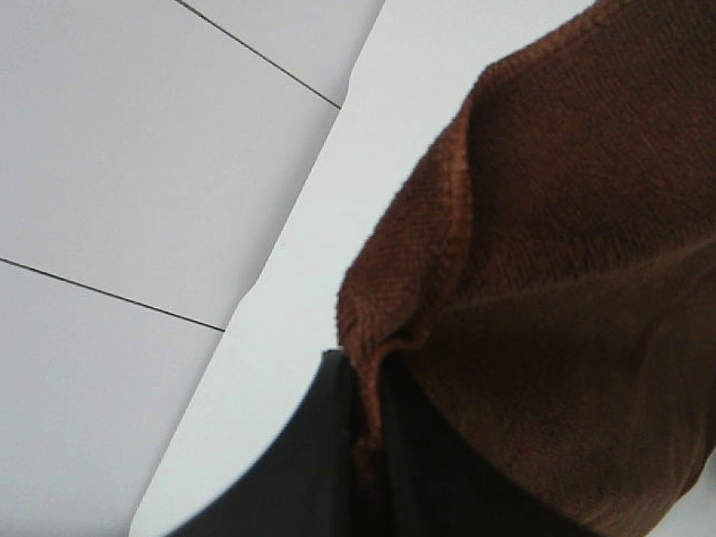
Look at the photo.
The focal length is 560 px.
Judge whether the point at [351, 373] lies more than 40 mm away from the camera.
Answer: yes
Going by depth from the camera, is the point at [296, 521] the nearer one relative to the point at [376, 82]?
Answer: yes
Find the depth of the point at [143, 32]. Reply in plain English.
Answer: The estimated depth of the point at [143, 32] from the camera is 681 mm.
